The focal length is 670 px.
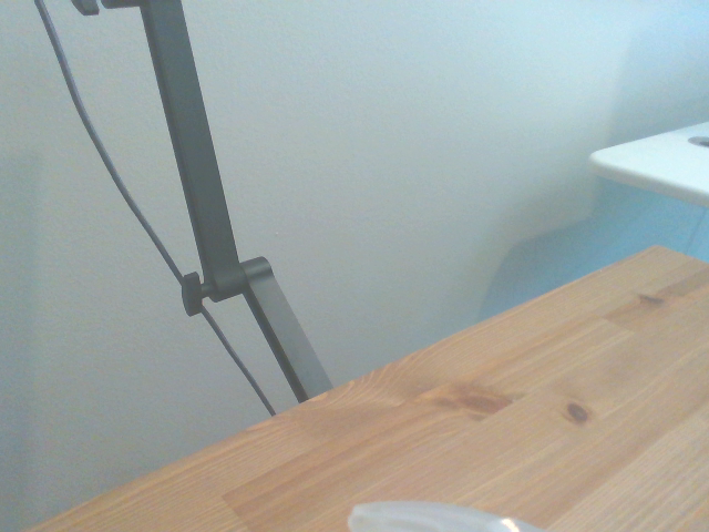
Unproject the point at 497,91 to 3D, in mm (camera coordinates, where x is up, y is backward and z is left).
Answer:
(252, -927, -202)

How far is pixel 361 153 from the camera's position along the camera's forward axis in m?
0.826

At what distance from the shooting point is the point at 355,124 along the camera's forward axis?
0.800 m

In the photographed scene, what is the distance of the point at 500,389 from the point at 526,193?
641mm

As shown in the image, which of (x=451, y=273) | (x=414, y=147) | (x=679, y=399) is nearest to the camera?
(x=679, y=399)

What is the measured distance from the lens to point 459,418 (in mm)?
452

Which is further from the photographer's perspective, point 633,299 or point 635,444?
point 633,299

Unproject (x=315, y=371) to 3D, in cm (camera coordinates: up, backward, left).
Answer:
(-8.2, -55.8, 3.0)

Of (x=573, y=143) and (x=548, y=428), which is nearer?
(x=548, y=428)

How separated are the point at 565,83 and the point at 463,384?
681 mm

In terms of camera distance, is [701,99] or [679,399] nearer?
[679,399]

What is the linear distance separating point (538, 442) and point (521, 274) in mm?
744

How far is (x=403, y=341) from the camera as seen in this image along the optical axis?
3.382 feet

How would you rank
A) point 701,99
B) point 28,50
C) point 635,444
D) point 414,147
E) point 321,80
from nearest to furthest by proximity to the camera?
1. point 635,444
2. point 28,50
3. point 321,80
4. point 414,147
5. point 701,99

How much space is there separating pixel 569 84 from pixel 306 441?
792 mm

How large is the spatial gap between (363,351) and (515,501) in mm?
602

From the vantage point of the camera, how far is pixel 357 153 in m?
0.821

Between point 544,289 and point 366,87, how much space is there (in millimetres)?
590

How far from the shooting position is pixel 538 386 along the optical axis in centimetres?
48.7

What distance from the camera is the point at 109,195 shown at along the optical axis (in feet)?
2.140

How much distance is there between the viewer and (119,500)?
38.1 cm

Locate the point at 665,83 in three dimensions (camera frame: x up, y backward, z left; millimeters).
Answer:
(330, -1170, -543)

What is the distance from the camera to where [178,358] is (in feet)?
2.559
